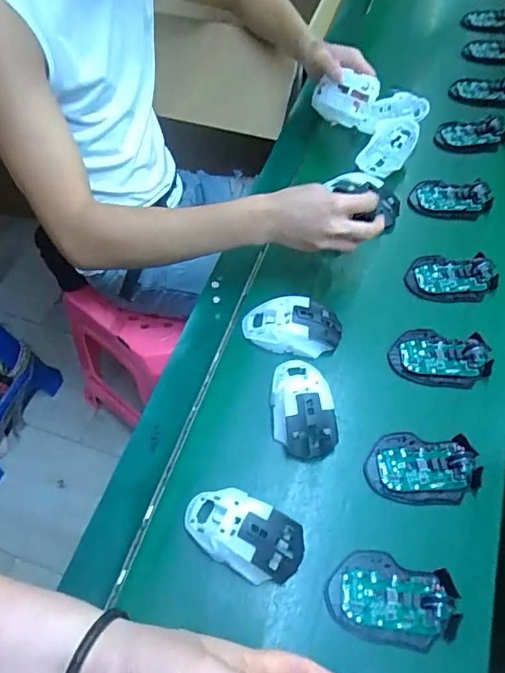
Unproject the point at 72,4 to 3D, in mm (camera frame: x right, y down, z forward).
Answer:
(-234, -430, 652)

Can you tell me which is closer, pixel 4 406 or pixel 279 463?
pixel 279 463

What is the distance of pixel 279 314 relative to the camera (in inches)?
23.00

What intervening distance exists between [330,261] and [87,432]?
940 millimetres

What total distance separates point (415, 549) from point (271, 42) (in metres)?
0.90

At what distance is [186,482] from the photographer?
51.2cm

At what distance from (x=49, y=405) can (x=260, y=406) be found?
3.295 ft

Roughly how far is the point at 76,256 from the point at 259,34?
1.998 feet

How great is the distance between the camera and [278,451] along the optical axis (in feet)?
1.73

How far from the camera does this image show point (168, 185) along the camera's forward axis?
866 mm

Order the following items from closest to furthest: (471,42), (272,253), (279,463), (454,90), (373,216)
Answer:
1. (279,463)
2. (373,216)
3. (272,253)
4. (454,90)
5. (471,42)

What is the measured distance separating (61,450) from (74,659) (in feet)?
3.80

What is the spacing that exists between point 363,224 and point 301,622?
40.9 centimetres

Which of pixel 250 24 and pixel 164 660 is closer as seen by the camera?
pixel 164 660

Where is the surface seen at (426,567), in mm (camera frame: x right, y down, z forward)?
(164, 219, 461)

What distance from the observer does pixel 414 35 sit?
3.261ft

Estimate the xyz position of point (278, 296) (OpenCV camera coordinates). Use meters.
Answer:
(0.032, -0.048, 0.601)

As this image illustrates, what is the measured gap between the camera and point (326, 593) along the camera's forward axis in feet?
1.47

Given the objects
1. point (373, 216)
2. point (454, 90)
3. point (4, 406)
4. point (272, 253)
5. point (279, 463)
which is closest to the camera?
point (279, 463)

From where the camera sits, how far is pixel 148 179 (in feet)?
2.72

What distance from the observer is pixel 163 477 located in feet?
1.66

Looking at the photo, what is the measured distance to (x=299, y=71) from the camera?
0.88 meters

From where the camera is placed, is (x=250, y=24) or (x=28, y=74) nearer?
(x=28, y=74)
